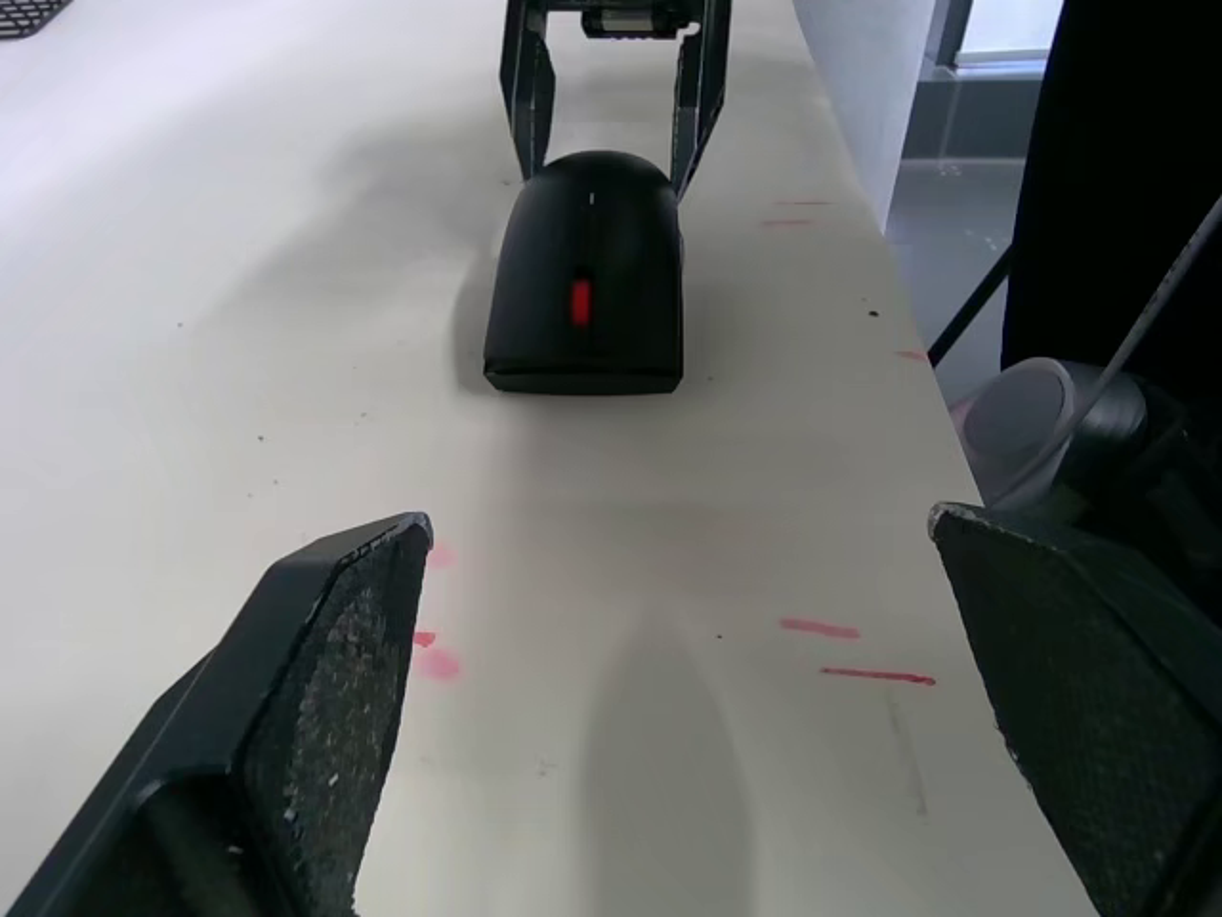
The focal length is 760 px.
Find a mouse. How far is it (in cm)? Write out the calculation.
Pixel: (587, 295)
Edges: (497, 273), (680, 273)
Apparent size = 680 - 497 = 183 px
True size ≈ 5.7 cm
Depth = focal length × true size / apparent size = 760 × 5.7 / 183 = 23.7 cm
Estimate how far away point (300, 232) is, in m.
0.321
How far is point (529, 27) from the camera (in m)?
0.257
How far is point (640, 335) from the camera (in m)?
0.220
